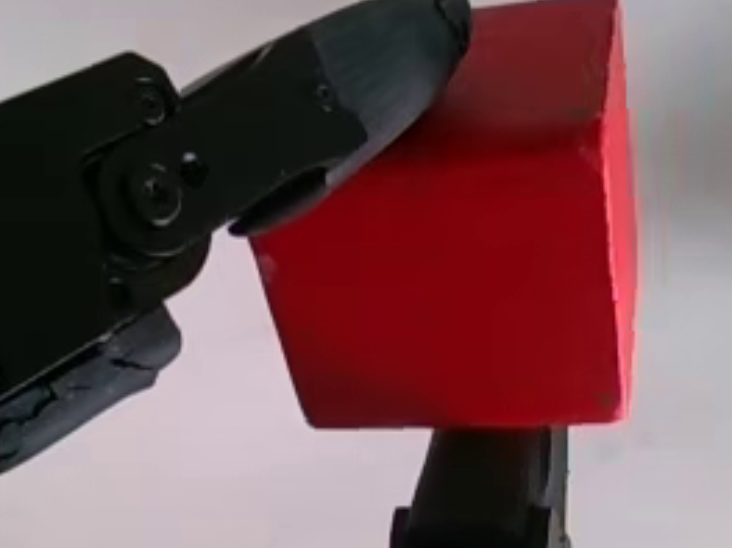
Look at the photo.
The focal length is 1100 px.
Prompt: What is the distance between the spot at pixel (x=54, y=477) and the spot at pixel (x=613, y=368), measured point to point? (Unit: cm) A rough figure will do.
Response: My estimate is 31cm.

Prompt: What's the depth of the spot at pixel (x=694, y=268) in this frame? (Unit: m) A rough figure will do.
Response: 0.30m from the camera.

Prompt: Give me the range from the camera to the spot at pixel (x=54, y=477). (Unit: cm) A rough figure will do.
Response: Approximately 41cm.

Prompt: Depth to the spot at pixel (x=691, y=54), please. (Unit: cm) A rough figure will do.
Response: The camera is 25cm from the spot at pixel (x=691, y=54).

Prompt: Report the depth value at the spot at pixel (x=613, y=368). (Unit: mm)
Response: Somewhere near 139mm.

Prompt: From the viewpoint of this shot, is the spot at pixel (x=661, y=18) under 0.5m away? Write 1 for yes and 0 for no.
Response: 1

